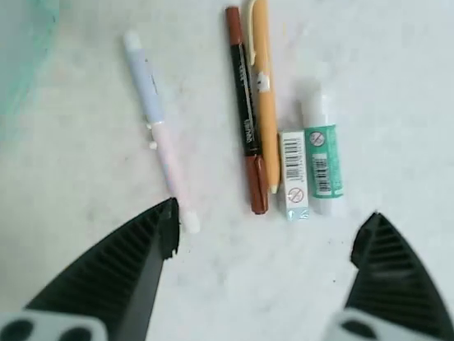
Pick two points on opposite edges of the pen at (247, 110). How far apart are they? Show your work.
True span ≈ 13.8 cm
Endpoints: (233, 7), (262, 213)
Apparent span = √((262 − 233)² + (213 − 7)²) = 208 px
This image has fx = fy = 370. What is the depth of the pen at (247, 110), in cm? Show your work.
Distance from the camera = focal length × true span ÷ apparent span = 370 × 13.8 ÷ 208 = 24.5 cm
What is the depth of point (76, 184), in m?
0.25
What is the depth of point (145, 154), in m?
0.25
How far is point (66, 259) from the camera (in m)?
0.26
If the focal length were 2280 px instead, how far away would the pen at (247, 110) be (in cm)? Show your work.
Distance from the camera = focal length × true span ÷ apparent span = 2280 × 13.8 ÷ 208 = 151.3 cm
